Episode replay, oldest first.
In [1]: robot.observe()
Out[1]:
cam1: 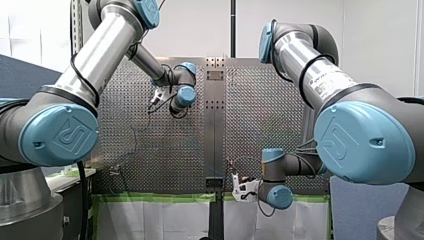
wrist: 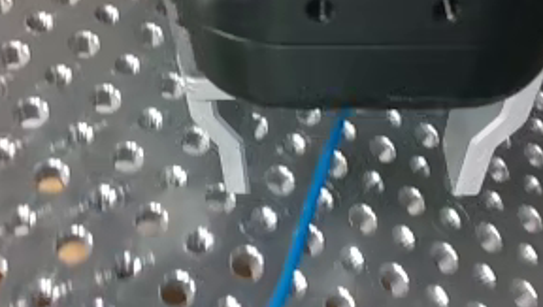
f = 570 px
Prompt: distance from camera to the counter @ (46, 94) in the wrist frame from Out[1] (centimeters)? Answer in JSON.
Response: {"answer_cm": 16.9}

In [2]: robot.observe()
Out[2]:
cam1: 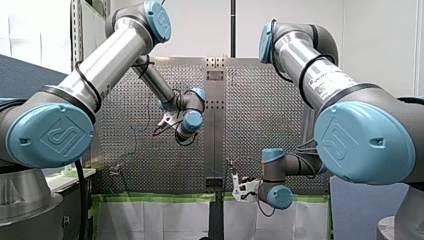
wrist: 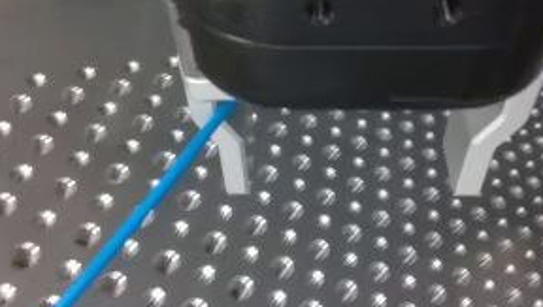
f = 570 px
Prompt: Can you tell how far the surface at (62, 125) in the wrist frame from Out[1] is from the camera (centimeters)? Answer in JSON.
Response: {"answer_cm": 16.6}

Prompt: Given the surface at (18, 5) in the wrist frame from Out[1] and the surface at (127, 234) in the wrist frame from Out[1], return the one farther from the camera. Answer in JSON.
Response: {"answer": "surface at (18, 5) in the wrist frame from Out[1]"}

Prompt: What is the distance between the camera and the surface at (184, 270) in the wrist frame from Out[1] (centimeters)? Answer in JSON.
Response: {"answer_cm": 15.4}

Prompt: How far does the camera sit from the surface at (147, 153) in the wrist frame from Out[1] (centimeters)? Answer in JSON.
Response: {"answer_cm": 16.8}

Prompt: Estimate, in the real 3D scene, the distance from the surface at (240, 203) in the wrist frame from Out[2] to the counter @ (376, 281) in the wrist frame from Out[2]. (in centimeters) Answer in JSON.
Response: {"answer_cm": 6.5}

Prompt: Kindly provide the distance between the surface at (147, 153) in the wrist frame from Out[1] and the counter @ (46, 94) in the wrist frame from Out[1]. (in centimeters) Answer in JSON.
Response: {"answer_cm": 3.3}

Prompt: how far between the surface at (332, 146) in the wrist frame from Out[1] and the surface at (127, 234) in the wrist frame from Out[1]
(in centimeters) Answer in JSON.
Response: {"answer_cm": 7.0}

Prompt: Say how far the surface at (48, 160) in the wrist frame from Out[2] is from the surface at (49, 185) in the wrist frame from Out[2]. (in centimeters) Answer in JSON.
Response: {"answer_cm": 1.1}

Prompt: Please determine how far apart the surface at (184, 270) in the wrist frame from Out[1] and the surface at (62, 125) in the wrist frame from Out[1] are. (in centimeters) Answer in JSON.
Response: {"answer_cm": 5.4}

